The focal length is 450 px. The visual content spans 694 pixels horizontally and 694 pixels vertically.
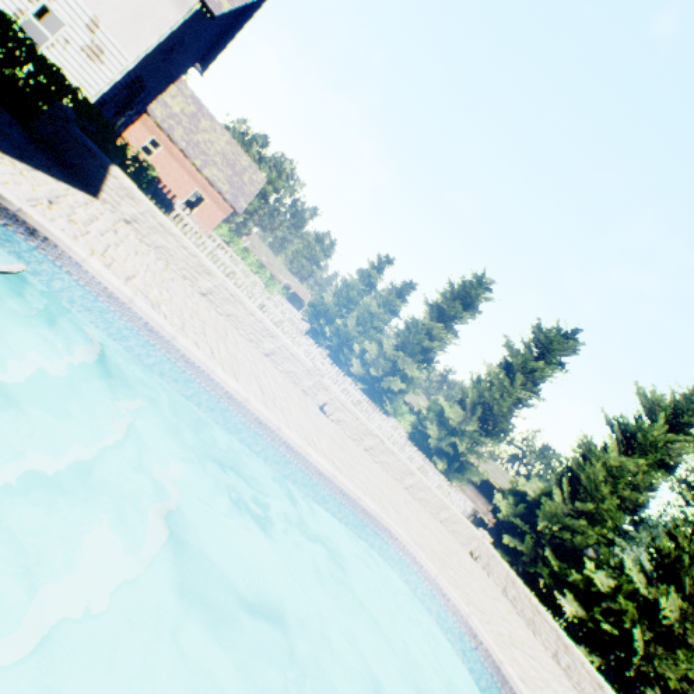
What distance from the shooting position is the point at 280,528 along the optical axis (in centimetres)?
904

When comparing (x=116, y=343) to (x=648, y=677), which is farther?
(x=648, y=677)

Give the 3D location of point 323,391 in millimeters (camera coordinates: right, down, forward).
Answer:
(-740, 1348, 14031)

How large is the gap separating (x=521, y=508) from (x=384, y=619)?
11.7 m

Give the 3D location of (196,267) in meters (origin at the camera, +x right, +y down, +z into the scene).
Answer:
(-3.94, -2.08, 11.51)

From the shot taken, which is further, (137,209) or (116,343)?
(137,209)

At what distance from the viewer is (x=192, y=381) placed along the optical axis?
7411 millimetres

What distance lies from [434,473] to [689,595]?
31.4 feet

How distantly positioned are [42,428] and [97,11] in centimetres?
1704

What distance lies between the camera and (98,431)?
6.88m

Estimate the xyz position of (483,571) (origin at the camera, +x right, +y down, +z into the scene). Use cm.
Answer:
(518, 854, 1765)

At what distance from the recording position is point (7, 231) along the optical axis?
5723 mm

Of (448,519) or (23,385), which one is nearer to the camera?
(23,385)

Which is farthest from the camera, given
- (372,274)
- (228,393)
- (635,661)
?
(372,274)

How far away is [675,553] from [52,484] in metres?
18.8

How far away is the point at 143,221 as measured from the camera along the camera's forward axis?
10.7 meters

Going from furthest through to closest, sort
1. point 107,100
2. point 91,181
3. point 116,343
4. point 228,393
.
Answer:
point 107,100, point 91,181, point 228,393, point 116,343

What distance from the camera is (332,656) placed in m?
9.25

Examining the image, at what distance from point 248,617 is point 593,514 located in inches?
677

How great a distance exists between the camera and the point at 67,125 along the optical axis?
9541mm

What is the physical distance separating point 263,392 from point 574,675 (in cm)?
1338

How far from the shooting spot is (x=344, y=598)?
10.1 meters

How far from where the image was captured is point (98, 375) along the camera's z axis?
688 cm
